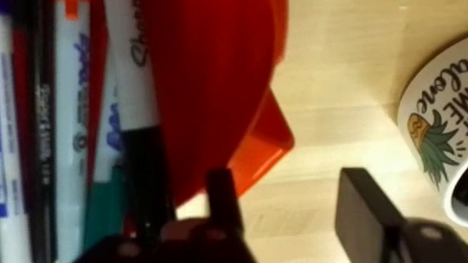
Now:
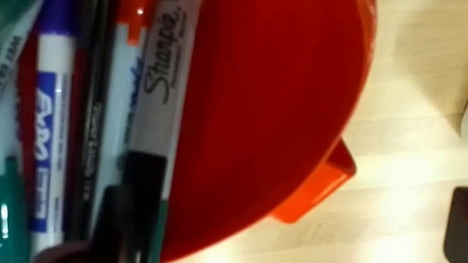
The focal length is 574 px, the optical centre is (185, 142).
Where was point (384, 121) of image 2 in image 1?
[320, 111]
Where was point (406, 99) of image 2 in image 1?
[341, 87]
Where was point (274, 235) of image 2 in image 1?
hidden
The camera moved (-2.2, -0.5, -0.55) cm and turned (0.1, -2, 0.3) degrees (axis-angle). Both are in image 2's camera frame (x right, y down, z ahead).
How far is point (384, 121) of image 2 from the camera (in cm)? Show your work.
Match in image 1: (320, 111)
Lens distortion: small
With the camera's turn undone = (320, 111) rotated by (-0.1, 2, -0.3) degrees = (341, 111)
Parallax in x = 341 - 384 = -43 px
Pixels from centre = 341 - 185 = 156 px
Depth = (focal length · move right - pixels from centre · move ahead) / parallax = (574 · (-2.2) - 156 · (-0.55)) / (-43) = (-1262.8 - (-85.8)) / (-43) = -1177 / (-43) = 27.4 cm
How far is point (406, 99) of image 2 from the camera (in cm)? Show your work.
Match in image 1: (341, 87)
Lens distortion: small
With the camera's turn undone = (341, 87) rotated by (-0.1, 2, -0.3) degrees = (362, 87)
Parallax in x = 362 - 406 = -44 px
Pixels from centre = 362 - 185 = 177 px
Depth = (focal length · move right - pixels from centre · move ahead) / parallax = (574 · (-2.2) - 177 · (-0.55)) / (-44) = (-1262.8 - (-97.35)) / (-44) = -1165.45 / (-44) = 26.5 cm
